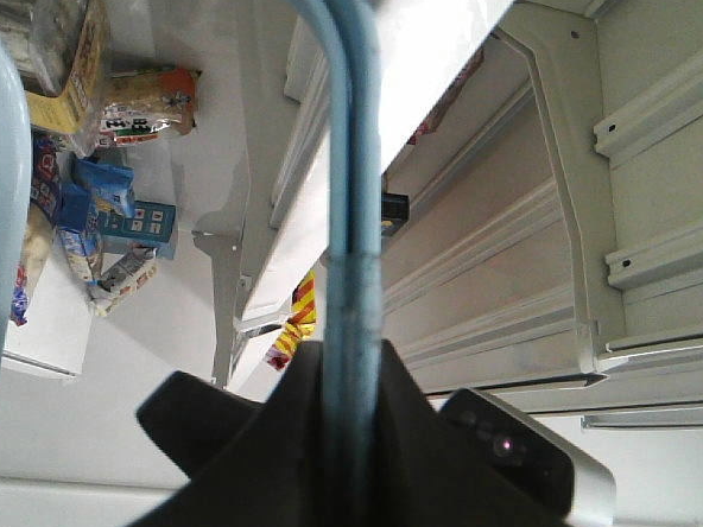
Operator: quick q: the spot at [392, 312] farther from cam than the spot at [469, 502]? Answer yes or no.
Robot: Yes
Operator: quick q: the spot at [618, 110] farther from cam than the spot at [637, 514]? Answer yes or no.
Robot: No
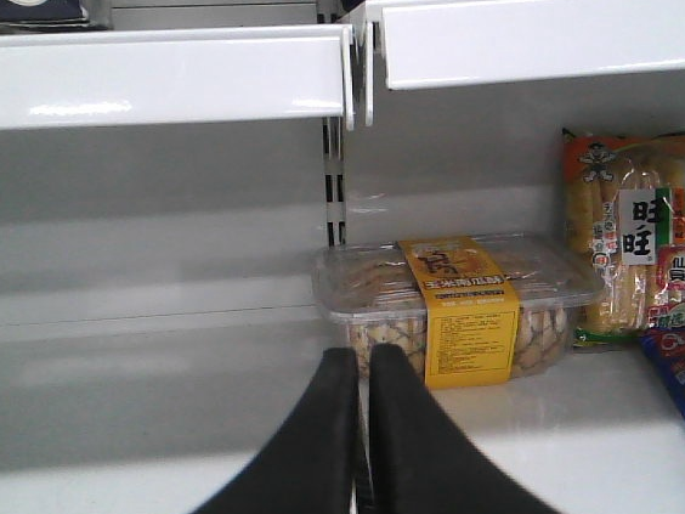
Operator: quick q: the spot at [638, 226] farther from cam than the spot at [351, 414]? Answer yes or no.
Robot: Yes
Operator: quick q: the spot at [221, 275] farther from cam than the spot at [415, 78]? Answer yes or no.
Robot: Yes
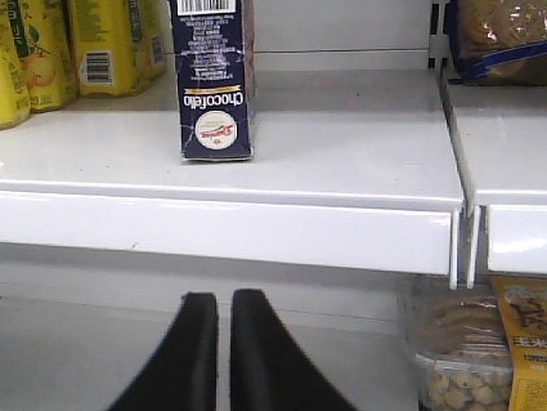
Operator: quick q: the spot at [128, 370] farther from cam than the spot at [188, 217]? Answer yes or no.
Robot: Yes
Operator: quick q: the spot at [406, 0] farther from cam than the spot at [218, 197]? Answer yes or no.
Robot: Yes
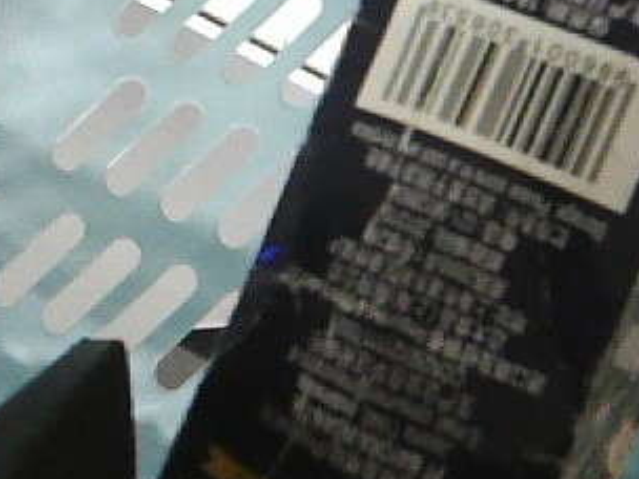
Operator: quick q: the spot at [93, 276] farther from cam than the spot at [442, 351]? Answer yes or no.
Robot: Yes
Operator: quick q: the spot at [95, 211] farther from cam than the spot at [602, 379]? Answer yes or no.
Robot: Yes
